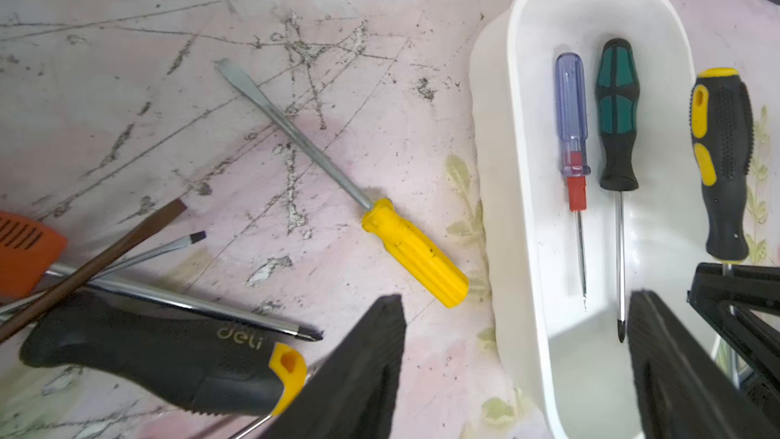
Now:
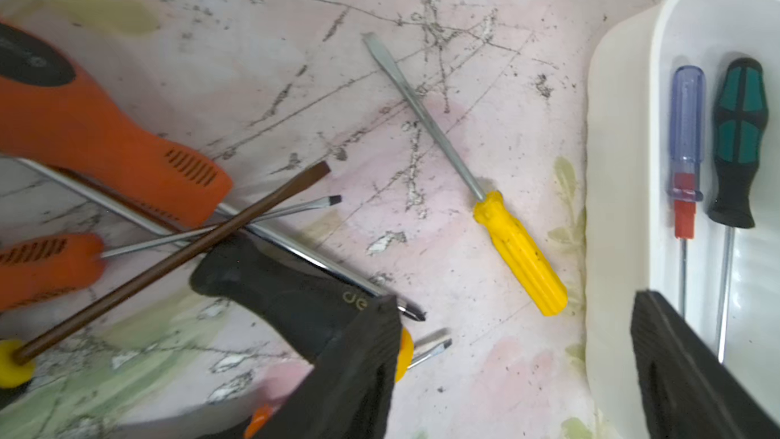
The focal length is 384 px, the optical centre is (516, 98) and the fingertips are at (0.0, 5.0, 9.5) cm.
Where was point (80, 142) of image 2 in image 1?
out of view
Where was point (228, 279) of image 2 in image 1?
[69, 343]
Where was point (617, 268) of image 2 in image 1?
[507, 249]
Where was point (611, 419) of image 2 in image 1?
[526, 391]
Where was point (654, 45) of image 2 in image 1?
[509, 39]
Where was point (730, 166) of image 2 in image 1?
[611, 138]
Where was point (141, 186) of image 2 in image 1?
out of view
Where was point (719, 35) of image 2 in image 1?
[590, 21]
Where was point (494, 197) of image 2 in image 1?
[382, 204]
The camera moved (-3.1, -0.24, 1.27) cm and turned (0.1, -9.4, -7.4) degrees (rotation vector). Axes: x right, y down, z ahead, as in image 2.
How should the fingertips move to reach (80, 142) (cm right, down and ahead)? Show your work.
In image 1: out of view, so can't triangulate
Depth by eye ~ 12.1 cm
Right of the camera = (x - centre x) * depth / focal length = (80 - 516) * 12.1 / 384 = -13.7 cm
Down from the camera = (y - centre y) * depth / focal length = (142 - 98) * 12.1 / 384 = 1.4 cm
Offset = (right, down, depth) - fingertips = (-13.7, 1.4, 12.1) - (0.0, 5.0, 9.5) = (-13.7, -3.6, 2.6) cm
Would closing now pinch that exact spot? no
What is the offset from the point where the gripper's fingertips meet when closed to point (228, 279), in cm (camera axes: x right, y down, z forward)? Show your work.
In image 1: (69, 343)
Lens distortion: small
With the camera's turn undone = (69, 343) rotated by (-0.1, 9.4, 7.4) degrees = (172, 259)
Parallax in x = 172 - 228 = -56 px
Pixels from centre = 172 - 516 = -344 px
Depth = (focal length * move right - pixels from centre * move ahead) / parallax = (384 * (-3.1) - (-344) * 1.27) / (-56) = (-1190.4 - (-436.88)) / (-56) = -753.52 / (-56) = 13.5 cm
Right of the camera ~ -10.2 cm
Down from the camera ~ 5.9 cm
Offset = (right, down, depth) - fingertips = (-10.2, 5.9, 13.5) - (0.0, 5.0, 9.5) = (-10.2, 0.9, 4.0) cm
Would closing now pinch that exact spot? no
